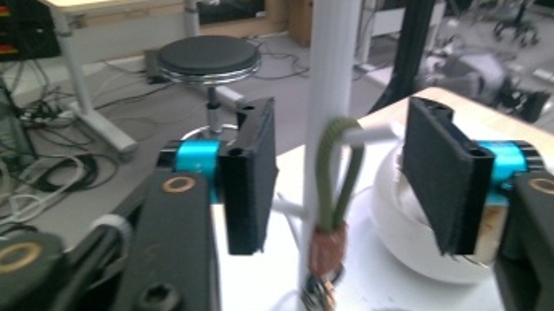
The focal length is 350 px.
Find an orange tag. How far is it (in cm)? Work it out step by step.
Location: (329, 242)
Edges: (310, 249), (343, 249)
Span in pixels = 343 - 310 = 33 px
True span ≈ 1.9 cm
Depth = focal length * true span / span in pixels = 350 * 1.9 / 33 = 20.2 cm
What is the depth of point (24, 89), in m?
1.780
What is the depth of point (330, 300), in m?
0.222
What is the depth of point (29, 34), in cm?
205.4
